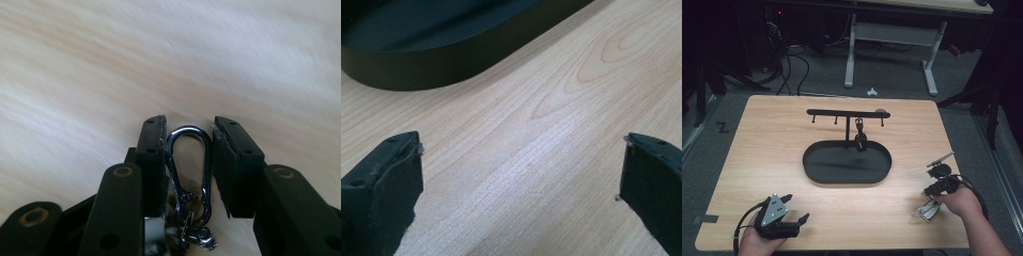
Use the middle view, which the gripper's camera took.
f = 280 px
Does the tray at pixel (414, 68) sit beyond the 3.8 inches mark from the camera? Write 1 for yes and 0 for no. 1
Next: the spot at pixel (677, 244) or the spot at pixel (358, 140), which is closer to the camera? The nearer one is the spot at pixel (677, 244).
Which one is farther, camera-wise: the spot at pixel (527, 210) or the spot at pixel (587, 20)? The spot at pixel (587, 20).
